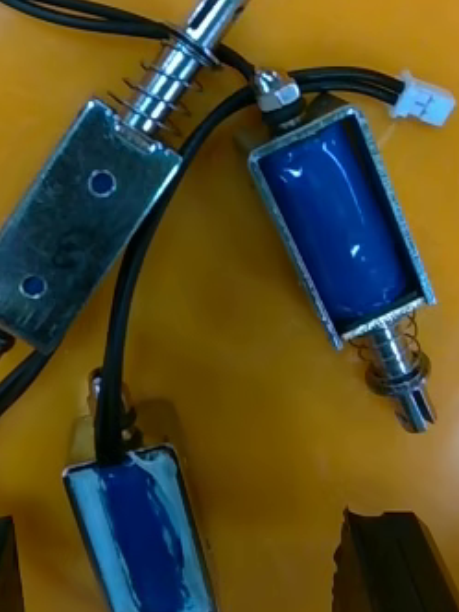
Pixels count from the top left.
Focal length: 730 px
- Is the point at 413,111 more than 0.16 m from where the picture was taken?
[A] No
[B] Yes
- A
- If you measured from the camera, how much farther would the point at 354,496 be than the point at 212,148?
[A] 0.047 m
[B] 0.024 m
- B
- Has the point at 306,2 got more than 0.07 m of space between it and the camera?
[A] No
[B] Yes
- B
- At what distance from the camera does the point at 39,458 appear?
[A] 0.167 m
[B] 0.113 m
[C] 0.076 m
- B
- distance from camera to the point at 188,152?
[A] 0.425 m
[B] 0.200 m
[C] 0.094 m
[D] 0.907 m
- C
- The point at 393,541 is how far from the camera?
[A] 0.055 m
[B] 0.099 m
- B
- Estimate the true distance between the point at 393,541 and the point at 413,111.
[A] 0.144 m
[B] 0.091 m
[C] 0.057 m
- C
